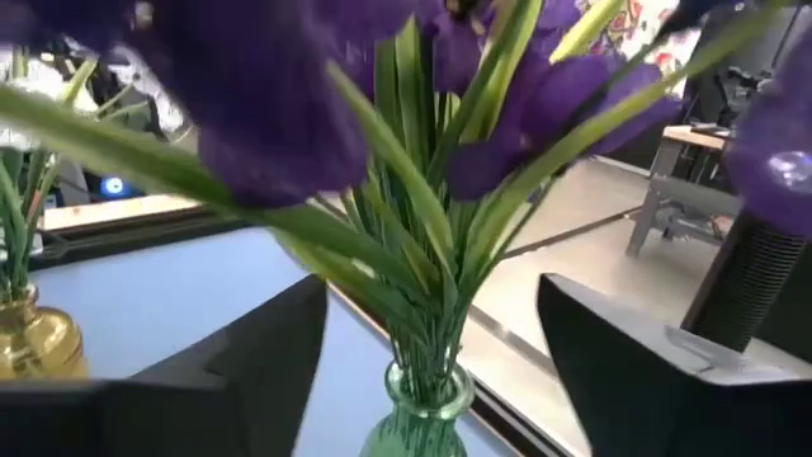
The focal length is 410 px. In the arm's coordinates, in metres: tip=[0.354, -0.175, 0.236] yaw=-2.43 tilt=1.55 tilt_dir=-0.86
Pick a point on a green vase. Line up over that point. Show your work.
Green vase: at (415, 432)
Going straight down, the gripper lands: below the image
Gap right in the image ~ 0.010 m
Gap up in the image ~ 0.070 m
Image right, in the arm's axes = (cos(yaw), sin(yaw)) = (cos(-2.43), sin(-2.43)) = (-0.757, -0.653)
Image up, in the arm's axes = (-sin(yaw), cos(yaw)) = (0.653, -0.757)
Move = gap right * image right + gap up * image up = 0.010 * (-0.757, -0.653) + 0.070 * (0.653, -0.757) = (0.038, -0.060) m
New position = tip + move = (0.354, -0.175) + (0.038, -0.060) = (0.392, -0.235) m
Length of the move = sqrt(0.038**2 + (-0.060)**2) = 0.071 m
Lined up already (within 0.02 m)? 0.071 >= 0.02, so no
